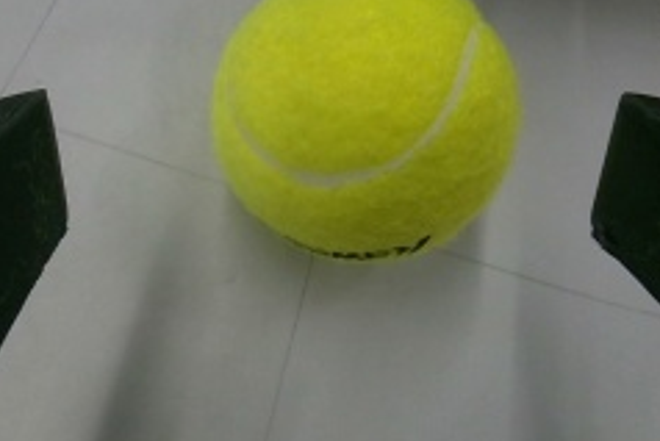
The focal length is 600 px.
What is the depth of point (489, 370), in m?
0.151
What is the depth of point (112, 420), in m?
0.133
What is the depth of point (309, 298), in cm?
15.2
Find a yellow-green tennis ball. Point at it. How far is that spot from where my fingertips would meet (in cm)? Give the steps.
Where the fingertips would meet: pixel (317, 145), depth ≈ 10.8 cm
Yellow-green tennis ball: pixel (367, 95), depth ≈ 10.7 cm
Ahead = object depth - fingertip depth = 10.7 - 10.8 = -0.1 cm
Right of the fingertips ≈ 0.9 cm
Down from the fingertips ≈ -0.9 cm
Distance = √(ahead² + right² + down²) = √((-0.1)² + 0.9² + (-0.9)²) = 1.3 cm
